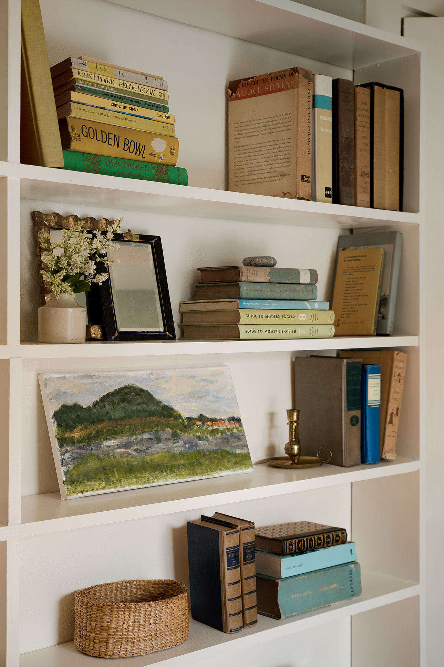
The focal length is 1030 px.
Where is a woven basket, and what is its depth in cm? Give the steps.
Location: (130, 617)
Edges: (75, 625), (187, 610)
Apparent size = √((187 - 75)² + (625 - 610)²) = 113 px
True size ≈ 17.5 cm
Distance from the camera = focal length × true size / apparent size = 1030 × 17.5 / 113 = 159.5 cm
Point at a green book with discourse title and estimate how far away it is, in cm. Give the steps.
Location: (124, 168)
Edges: (64, 158), (187, 177)
Apparent size = √((187 - 64)² + (177 - 158)²) = 124 px
True size ≈ 19.1 cm
Distance from the camera = focal length × true size / apparent size = 1030 × 19.1 / 124 = 158.7 cm
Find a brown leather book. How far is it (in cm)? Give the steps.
Location: (386, 145)
Edges: (384, 84), (386, 209)
Apparent size = √((386 - 384)² + (209 - 84)²) = 125 px
True size ≈ 23.4 cm
Distance from the camera = focal length × true size / apparent size = 1030 × 23.4 / 125 = 192.8 cm
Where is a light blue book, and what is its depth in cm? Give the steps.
Location: (306, 590)
Edges: (257, 601), (360, 580)
Apparent size = √((360 - 257)² + (601 - 580)²) = 105 px
True size ≈ 18.3 cm
Distance from the camera = focal length × true size / apparent size = 1030 × 18.3 / 105 = 179.5 cm
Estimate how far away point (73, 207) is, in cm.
169.0
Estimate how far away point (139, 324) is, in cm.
166.6
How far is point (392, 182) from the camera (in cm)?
193.4
